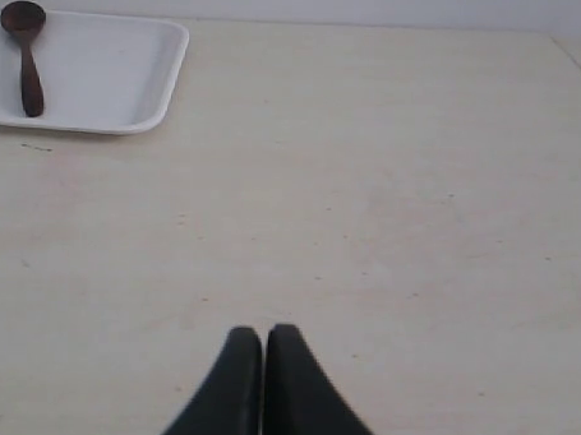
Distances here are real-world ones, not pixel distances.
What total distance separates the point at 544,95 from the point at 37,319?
0.453 metres

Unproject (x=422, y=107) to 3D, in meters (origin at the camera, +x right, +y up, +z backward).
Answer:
(0.109, 0.091, -0.526)

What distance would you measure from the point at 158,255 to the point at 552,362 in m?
0.222

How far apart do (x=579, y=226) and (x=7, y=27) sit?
0.487 meters

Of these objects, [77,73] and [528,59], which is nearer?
[77,73]

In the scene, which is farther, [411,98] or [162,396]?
[411,98]

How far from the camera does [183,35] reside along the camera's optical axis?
0.577 metres

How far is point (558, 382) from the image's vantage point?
12.84 inches

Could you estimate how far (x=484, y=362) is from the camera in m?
0.331

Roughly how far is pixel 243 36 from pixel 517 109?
0.260 m

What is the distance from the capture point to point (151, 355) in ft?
1.038

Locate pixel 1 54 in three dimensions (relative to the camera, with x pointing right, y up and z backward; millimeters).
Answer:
(-248, 140, -533)

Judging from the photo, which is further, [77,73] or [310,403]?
[77,73]

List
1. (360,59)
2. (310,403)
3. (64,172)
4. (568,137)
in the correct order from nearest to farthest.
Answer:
(310,403) → (64,172) → (568,137) → (360,59)

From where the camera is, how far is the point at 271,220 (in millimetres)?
403

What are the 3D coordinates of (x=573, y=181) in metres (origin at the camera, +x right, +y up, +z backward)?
(0.203, 0.026, -0.461)

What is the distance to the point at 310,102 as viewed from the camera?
0.520 m

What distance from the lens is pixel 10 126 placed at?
0.457m

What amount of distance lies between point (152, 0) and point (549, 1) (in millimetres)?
391

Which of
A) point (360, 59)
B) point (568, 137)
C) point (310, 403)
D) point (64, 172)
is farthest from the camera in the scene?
point (360, 59)

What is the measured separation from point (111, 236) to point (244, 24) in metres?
0.326

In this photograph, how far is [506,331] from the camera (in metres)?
0.348

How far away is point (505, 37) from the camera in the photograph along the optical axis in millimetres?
648
